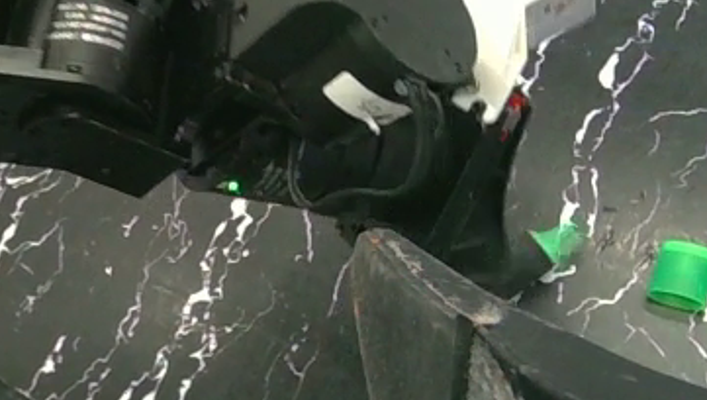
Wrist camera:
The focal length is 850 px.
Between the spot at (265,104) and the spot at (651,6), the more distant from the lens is the spot at (651,6).
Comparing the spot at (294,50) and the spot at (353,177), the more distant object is the spot at (353,177).
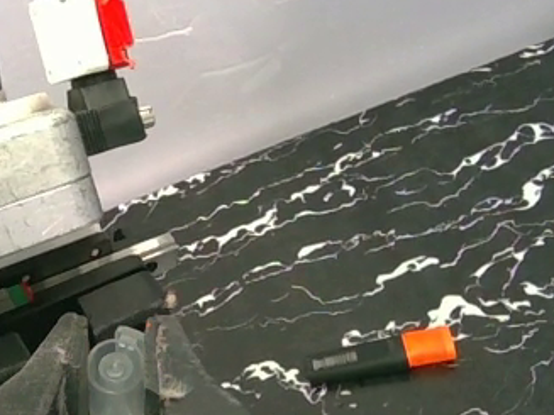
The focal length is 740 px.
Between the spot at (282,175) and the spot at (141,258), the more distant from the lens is the spot at (282,175).
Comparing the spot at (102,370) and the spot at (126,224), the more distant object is the spot at (126,224).
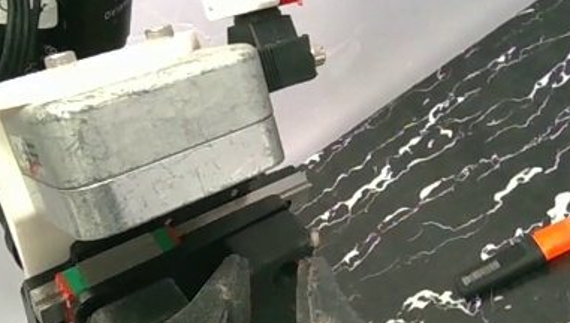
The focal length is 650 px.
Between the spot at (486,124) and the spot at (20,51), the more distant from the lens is the spot at (486,124).
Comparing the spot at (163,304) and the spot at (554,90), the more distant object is the spot at (554,90).
